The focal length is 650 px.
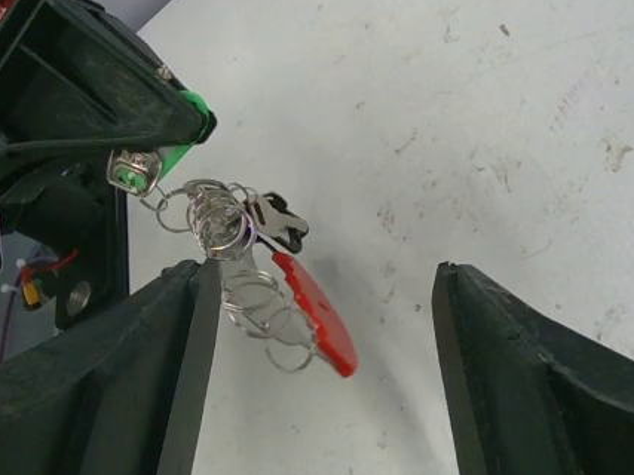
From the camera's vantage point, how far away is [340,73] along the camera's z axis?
0.480m

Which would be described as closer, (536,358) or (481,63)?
(536,358)

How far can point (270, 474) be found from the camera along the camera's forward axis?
1.190ft

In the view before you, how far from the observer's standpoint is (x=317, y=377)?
1.216ft

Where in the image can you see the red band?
(321,325)

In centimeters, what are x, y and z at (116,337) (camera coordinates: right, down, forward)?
(-2.9, 1.5, 9.6)

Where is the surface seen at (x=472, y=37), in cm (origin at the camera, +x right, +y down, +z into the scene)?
(10.2, -13.0, 40.9)

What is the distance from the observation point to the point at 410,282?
14.10 inches

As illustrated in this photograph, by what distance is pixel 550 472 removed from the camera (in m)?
0.076

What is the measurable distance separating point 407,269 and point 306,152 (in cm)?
14.1

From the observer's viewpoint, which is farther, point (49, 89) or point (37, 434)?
point (49, 89)

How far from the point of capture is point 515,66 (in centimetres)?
37.6

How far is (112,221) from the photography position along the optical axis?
575 mm

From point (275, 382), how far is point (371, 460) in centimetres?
8.4

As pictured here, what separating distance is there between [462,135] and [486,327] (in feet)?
0.963

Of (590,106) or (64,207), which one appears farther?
(64,207)

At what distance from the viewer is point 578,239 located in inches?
12.11

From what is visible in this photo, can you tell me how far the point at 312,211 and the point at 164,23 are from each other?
1.324 feet
